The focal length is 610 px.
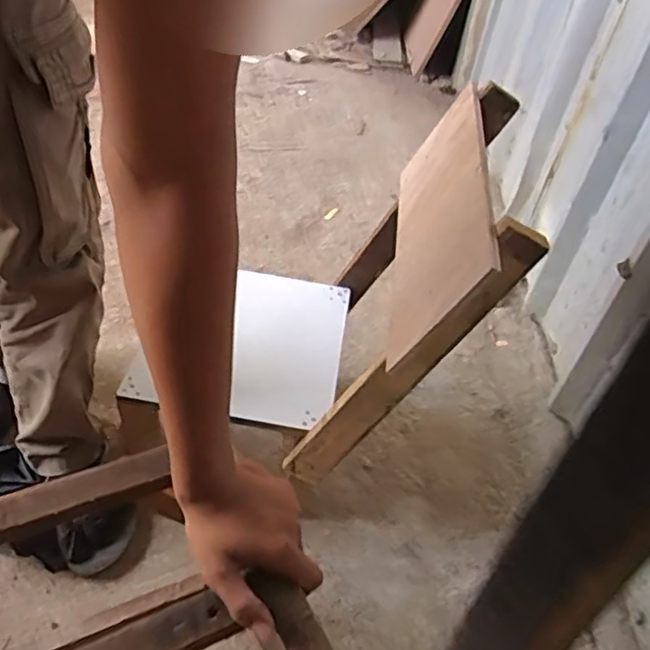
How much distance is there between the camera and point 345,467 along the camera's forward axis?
3.142 feet

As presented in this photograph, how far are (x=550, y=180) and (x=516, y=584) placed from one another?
1.243m

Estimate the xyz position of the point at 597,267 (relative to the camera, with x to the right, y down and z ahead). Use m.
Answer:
(0.447, -0.093, 1.027)

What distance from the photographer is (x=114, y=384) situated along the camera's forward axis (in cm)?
105.3

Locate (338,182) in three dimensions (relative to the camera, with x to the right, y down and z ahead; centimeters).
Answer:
(3.3, -37.1, 161.5)

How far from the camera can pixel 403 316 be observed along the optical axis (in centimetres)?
61.2

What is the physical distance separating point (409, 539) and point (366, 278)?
39.8cm

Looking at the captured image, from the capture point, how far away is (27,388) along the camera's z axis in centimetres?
74.9

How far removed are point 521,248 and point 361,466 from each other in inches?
20.61

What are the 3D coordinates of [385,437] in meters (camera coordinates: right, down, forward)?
(0.101, 0.189, 1.014)

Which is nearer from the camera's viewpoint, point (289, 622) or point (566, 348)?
point (289, 622)

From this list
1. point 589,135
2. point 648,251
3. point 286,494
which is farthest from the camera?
point 589,135

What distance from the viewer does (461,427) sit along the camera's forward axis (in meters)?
1.063

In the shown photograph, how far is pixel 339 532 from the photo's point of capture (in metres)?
0.857

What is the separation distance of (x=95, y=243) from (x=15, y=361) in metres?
0.186

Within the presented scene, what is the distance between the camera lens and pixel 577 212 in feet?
3.617

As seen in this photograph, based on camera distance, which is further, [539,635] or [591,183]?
[591,183]

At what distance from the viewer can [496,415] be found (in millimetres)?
1098

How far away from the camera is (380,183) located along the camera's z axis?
164.9 centimetres

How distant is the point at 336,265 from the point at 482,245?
2.694 feet

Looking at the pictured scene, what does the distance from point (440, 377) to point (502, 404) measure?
12.3cm

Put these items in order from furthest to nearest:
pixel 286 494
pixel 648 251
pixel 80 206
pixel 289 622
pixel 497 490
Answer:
pixel 497 490 → pixel 648 251 → pixel 80 206 → pixel 286 494 → pixel 289 622
